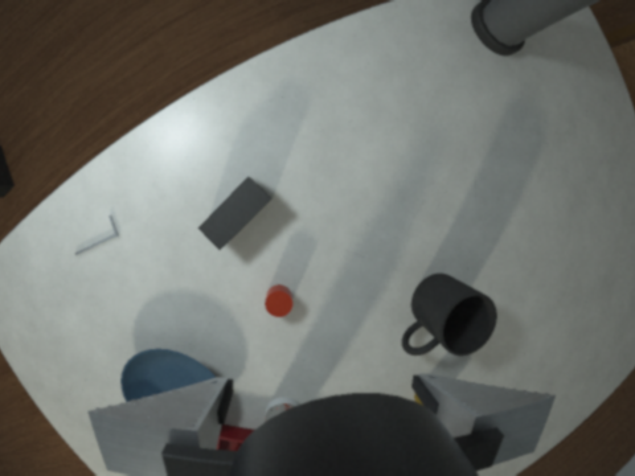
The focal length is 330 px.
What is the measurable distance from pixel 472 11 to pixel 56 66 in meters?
1.733

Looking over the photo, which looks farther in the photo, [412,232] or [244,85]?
[412,232]

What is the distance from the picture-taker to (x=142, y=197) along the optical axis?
1.164 feet

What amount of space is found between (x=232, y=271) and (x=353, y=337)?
0.572 ft

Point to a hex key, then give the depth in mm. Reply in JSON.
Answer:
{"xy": [102, 241], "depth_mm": 352}

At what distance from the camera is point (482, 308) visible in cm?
35.2

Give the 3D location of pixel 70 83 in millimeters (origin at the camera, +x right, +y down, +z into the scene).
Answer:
(-1139, -733, 1107)

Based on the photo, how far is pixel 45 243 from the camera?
1.135ft

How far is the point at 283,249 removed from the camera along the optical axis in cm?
38.1

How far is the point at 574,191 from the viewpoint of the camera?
0.415 meters

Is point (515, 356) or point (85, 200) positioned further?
point (515, 356)

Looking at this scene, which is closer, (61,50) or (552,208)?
(552,208)

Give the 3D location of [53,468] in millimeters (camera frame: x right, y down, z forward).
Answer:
(-1841, 1680, 1373)

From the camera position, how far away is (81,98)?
1.127m

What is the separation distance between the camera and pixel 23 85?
106.2cm

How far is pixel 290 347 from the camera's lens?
39.9 cm

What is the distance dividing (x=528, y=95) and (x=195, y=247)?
510mm

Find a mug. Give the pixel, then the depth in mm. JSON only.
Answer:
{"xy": [459, 324], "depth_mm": 386}

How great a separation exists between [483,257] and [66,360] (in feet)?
2.058

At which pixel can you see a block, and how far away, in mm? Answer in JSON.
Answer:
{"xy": [234, 213], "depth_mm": 326}

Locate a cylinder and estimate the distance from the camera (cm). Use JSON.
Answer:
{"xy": [278, 300], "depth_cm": 36.1}
